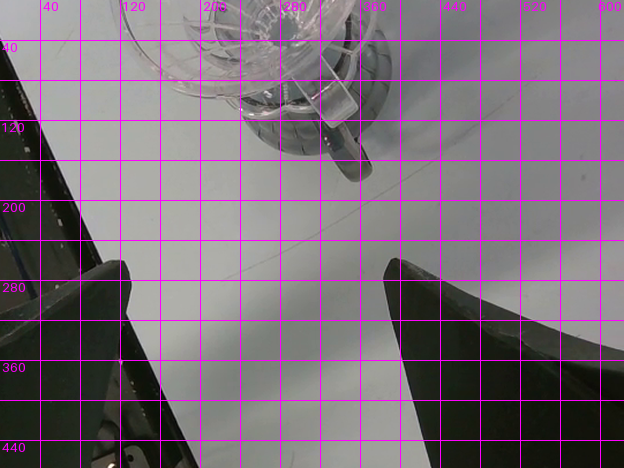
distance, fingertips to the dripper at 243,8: 153 mm.
